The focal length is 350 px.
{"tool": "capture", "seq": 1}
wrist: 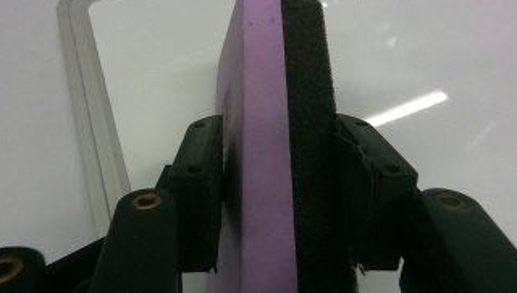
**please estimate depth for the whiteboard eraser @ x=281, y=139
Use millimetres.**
91 mm

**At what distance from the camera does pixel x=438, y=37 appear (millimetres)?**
167 mm

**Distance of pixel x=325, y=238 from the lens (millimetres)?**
83 mm

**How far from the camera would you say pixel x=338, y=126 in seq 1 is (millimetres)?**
95 mm

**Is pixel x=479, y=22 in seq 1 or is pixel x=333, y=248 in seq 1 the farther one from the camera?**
Pixel x=479, y=22 in seq 1

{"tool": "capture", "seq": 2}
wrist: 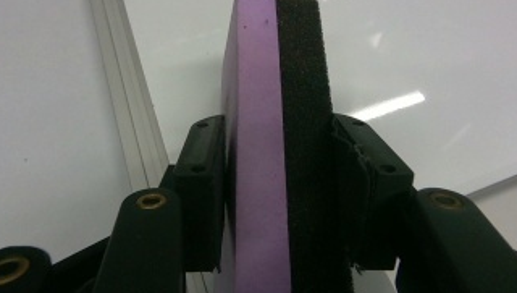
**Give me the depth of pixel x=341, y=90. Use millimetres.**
164 mm

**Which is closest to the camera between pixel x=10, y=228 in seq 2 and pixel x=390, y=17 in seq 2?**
Pixel x=10, y=228 in seq 2

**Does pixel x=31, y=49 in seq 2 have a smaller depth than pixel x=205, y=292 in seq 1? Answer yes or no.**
No

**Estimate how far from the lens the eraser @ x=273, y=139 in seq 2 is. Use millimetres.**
89 mm

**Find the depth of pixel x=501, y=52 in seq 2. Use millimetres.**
171 mm

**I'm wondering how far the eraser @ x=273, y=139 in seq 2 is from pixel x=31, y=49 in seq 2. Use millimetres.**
168 mm

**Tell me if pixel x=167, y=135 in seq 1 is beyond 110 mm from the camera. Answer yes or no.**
Yes

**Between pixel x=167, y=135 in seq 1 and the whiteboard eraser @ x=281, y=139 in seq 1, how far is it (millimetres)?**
82 mm

